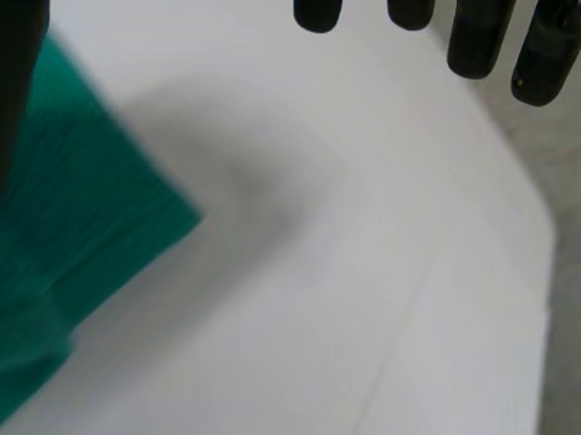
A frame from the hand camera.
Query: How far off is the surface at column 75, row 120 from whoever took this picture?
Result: 194 mm
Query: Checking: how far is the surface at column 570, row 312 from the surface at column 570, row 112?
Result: 238 mm
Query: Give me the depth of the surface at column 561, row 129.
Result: 560 mm
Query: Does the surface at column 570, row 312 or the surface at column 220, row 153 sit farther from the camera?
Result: the surface at column 570, row 312
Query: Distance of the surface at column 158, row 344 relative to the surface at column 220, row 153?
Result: 92 mm
